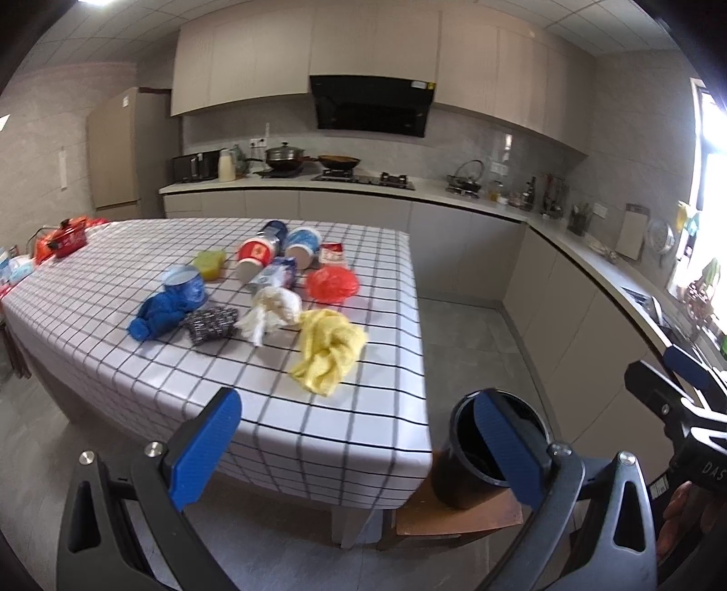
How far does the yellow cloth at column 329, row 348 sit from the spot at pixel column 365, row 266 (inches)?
Approximately 11.4 inches.
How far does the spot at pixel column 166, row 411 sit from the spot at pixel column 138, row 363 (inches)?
Approximately 3.6 inches.
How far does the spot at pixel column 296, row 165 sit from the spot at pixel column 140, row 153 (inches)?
Approximately 55.0 inches.
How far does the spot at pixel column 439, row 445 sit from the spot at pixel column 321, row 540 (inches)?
Approximately 26.2 inches.
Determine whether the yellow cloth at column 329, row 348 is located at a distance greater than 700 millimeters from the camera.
No.
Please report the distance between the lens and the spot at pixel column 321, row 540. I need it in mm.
Approximately 757 millimeters.
